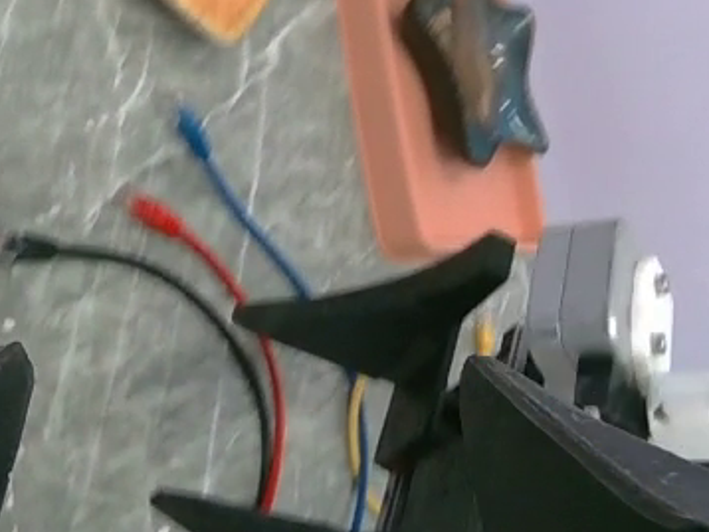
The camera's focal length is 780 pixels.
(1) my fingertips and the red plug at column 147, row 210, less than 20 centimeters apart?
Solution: nope
